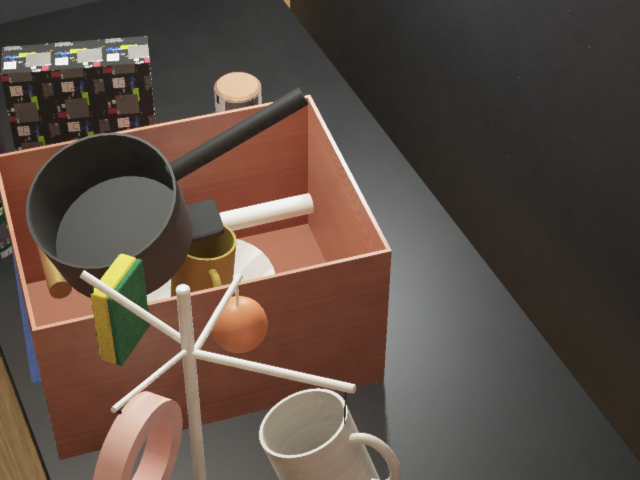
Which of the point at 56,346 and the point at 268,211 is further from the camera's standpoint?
the point at 268,211

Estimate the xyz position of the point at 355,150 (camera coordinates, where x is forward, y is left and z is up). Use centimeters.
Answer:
(196.5, -5.2, 13.1)

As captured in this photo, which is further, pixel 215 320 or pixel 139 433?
pixel 215 320

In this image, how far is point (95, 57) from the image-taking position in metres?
1.634

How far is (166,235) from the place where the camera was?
1459mm

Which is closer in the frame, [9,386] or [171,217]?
[171,217]

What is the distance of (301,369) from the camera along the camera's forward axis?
5.182ft

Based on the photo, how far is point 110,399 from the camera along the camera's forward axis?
1509 mm

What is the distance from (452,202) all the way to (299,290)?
1.943 ft

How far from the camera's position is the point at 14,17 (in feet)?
7.218

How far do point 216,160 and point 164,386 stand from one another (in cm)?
33.4

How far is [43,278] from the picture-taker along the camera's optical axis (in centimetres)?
175.8

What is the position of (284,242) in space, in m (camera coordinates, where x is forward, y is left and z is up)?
(1.816, 0.048, -0.003)

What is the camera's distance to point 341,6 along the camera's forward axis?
2217mm

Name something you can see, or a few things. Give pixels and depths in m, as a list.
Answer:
- ball (240, 326): 1.309 m
- pot (127, 199): 1.575 m

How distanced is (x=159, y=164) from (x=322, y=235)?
322 millimetres

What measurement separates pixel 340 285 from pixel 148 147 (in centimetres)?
26.6

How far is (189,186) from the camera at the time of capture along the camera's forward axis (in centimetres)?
173.2
